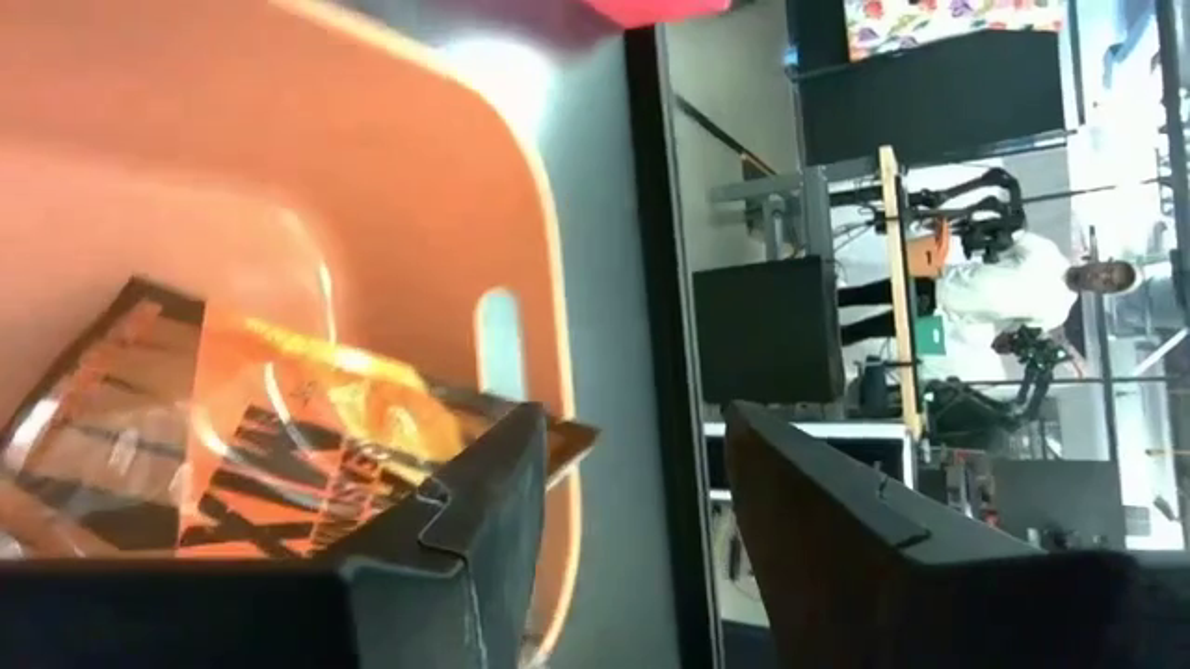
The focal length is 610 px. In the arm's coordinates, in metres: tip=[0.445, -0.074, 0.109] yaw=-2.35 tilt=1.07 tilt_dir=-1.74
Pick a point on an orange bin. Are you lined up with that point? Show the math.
Orange bin: pixel (253, 158)
Spot straight below the gripper: (411, 431)
Gap right in the picture ~ -0.029 m
Gap up in the picture ~ 0.067 m
Picture right, in the arm's axes = (cos(yaw), sin(yaw)) = (cos(-2.35), sin(-2.35)) = (-0.703, -0.711)
Picture up, in the arm's axes = (-sin(yaw), cos(yaw)) = (0.711, -0.703)
Move = gap right * picture right + gap up * picture up = -0.029 * (-0.703, -0.711) + 0.067 * (0.711, -0.703) = (0.068, -0.026) m
Goal = tip + move = (0.445, -0.074) + (0.068, -0.026) = (0.513, -0.100) m
Length of the move = sqrt(0.068**2 + (-0.026)**2) = 0.073 m
Lined up (within 0.02 m)? 0.073 >= 0.02, so no
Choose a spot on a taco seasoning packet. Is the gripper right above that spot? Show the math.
Taco seasoning packet: pixel (209, 482)
Spot straight below the gripper: (411, 431)
Gap right in the picture ~ -0.036 m
Gap up in the picture ~ -0.010 m
Picture right, in the arm's axes = (cos(yaw), sin(yaw)) = (cos(-2.35), sin(-2.35)) = (-0.703, -0.711)
Picture up, in the arm's axes = (-sin(yaw), cos(yaw)) = (0.711, -0.703)
Move = gap right * picture right + gap up * picture up = -0.036 * (-0.703, -0.711) + (-0.010) * (0.711, -0.703) = (0.018, 0.033) m
Goal = tip + move = (0.445, -0.074) + (0.018, 0.033) = (0.463, -0.041) m
Length of the move = sqrt(0.018**2 + 0.033**2) = 0.038 m
Lined up (within 0.02 m)? 0.038 >= 0.02, so no
